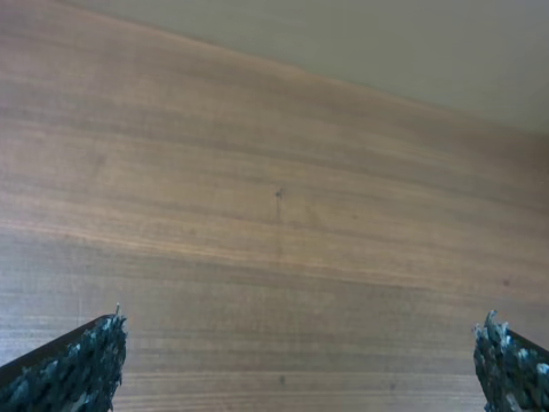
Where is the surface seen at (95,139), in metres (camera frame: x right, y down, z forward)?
(-0.167, -0.063, 0.363)

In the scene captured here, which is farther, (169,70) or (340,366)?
(169,70)

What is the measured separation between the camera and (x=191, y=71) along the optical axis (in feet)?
1.607

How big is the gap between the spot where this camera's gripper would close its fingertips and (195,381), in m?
0.174

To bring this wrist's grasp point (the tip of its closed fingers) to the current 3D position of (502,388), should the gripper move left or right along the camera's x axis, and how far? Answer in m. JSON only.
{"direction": "right", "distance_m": 0.045}

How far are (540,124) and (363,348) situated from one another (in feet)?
2.083

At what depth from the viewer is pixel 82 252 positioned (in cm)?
28.1

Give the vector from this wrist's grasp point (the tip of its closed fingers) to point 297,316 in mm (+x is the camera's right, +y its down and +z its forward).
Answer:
(11, 52, 193)

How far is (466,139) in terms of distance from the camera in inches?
22.82

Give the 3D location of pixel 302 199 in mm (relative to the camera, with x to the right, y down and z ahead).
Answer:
(29, -6, 380)

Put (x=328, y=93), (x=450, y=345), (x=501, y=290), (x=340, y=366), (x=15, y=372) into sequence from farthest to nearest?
(x=328, y=93)
(x=501, y=290)
(x=450, y=345)
(x=340, y=366)
(x=15, y=372)

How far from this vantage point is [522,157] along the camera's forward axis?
592mm

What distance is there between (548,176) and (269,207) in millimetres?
508

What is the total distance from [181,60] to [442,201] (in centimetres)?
38.4

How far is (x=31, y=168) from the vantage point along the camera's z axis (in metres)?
0.321

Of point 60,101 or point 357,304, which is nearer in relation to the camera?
point 357,304

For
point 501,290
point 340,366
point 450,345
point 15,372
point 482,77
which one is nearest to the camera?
point 15,372

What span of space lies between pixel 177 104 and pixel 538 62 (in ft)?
1.890

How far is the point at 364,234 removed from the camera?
14.51 inches

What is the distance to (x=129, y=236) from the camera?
0.300 metres

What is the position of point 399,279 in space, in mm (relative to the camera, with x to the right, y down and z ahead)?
(118, 69, 340)

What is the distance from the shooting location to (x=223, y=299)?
11.14 inches

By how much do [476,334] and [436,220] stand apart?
0.457 ft

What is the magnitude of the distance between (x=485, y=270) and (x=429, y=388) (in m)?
0.167

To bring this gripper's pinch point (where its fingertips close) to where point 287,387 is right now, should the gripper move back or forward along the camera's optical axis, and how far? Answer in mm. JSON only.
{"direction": "forward", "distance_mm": 155}

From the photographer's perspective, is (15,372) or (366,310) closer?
(15,372)

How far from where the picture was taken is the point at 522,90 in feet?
2.007
